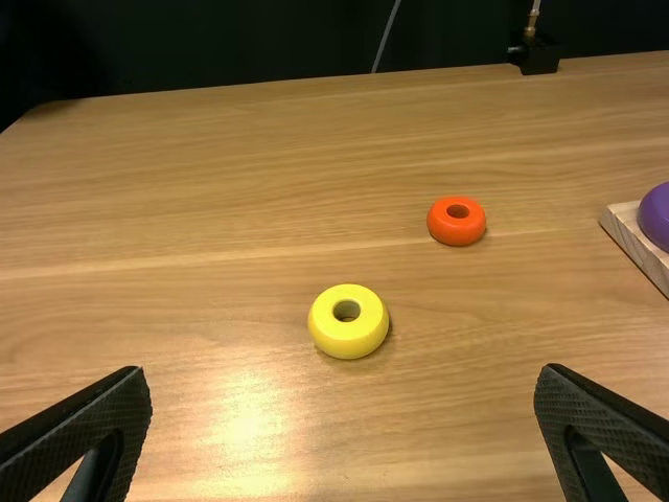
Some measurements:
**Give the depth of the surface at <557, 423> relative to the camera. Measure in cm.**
7.4 centimeters.

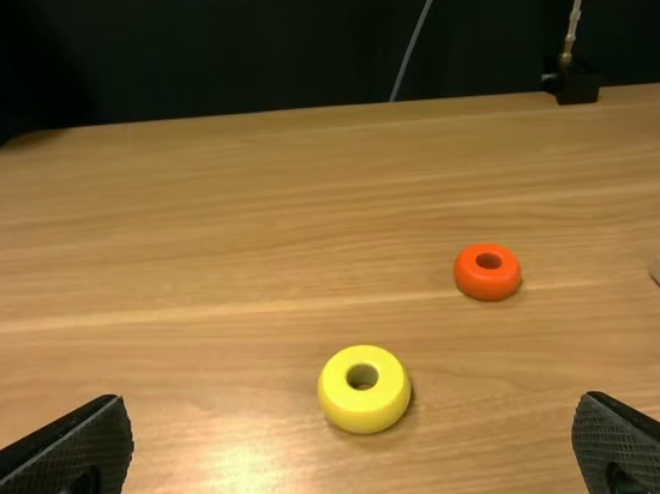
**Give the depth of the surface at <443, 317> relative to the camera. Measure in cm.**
29.4 centimeters.

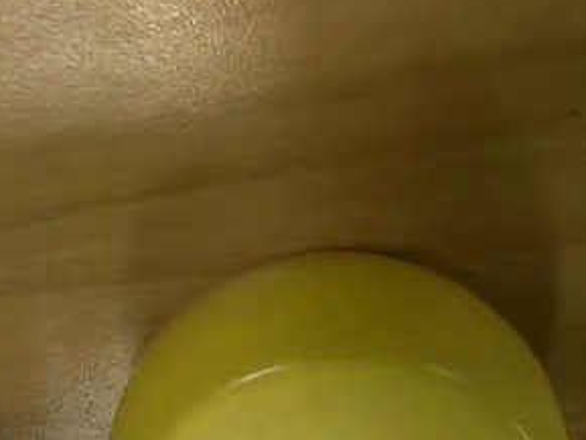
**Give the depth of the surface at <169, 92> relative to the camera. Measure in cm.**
8.0 centimeters.

